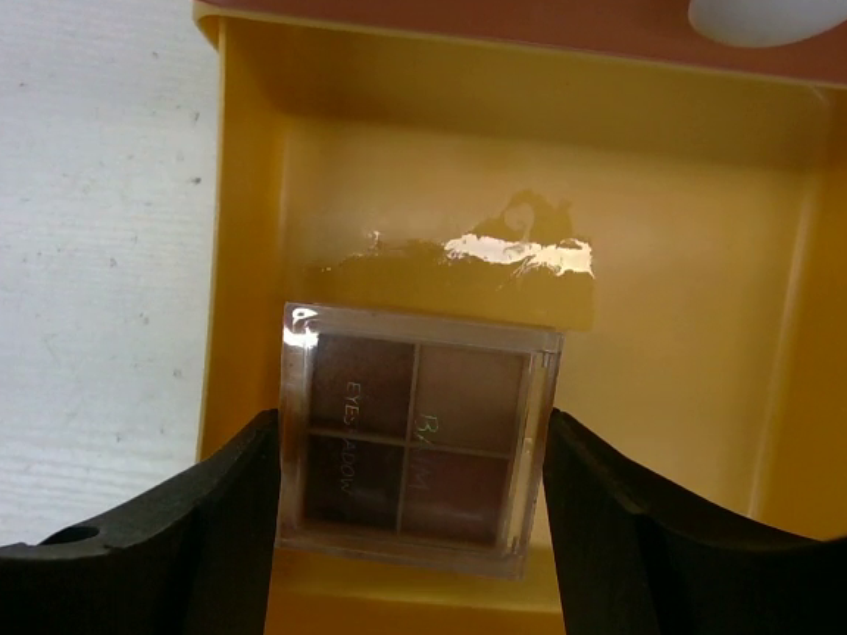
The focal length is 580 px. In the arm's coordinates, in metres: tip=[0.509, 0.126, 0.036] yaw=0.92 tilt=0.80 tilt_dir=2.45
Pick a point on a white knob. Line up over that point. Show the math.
White knob: pixel (774, 2)
Going straight down, the gripper lands at: (412, 427)
Offset right in the image ≈ 0.046 m
Offset up in the image ≈ 0.070 m
Image right, in the arm's axes = (cos(yaw), sin(yaw)) = (cos(0.92), sin(0.92)) = (0.606, 0.796)
Image up, in the arm's axes = (-sin(yaw), cos(yaw)) = (-0.796, 0.606)
Move = offset right · image right + offset up · image up = 0.046 · (0.606, 0.796) + 0.070 · (-0.796, 0.606) = (-0.028, 0.079) m
Goal = tip + move = (0.509, 0.126) + (-0.028, 0.079) = (0.481, 0.205) m
Distance to move = √((-0.028)² + 0.079²) = 0.084 m
Lined up already (within 0.02 m)? 0.084 ≥ 0.02, so no
